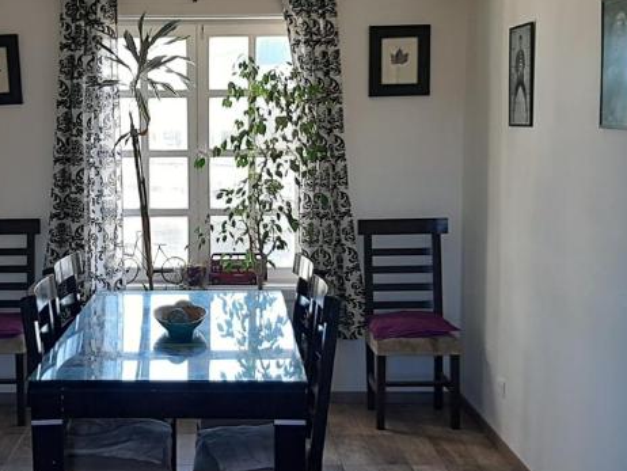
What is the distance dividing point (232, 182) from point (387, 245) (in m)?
0.90

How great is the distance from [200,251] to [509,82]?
1895 millimetres

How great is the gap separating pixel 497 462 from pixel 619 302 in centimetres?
149

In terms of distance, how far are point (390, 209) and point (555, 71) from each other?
63.5 inches

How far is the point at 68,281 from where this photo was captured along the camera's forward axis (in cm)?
395

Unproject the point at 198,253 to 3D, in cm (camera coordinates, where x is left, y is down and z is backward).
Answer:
(64, 10, -540)

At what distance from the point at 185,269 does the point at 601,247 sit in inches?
92.2

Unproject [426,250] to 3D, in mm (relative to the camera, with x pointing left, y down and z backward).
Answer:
(-592, 77, -5326)

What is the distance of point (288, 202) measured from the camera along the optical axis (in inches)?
208

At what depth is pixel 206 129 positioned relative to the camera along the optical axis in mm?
5358

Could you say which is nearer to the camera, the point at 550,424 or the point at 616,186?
the point at 616,186

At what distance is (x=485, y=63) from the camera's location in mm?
5011

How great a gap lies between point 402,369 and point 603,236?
2123 mm

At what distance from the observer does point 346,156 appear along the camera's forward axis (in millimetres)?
5311

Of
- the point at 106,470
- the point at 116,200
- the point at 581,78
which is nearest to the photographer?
the point at 106,470

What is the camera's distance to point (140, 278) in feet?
17.5

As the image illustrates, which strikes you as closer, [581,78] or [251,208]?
[581,78]

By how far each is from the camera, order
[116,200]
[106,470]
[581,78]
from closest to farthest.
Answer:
[106,470] → [581,78] → [116,200]

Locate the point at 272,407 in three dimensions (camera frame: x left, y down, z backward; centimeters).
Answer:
(12, 49, -283)

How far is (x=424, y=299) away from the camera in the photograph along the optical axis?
17.5 feet

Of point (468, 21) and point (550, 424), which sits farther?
point (468, 21)

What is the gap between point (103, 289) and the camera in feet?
16.5

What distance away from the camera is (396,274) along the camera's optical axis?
533 cm
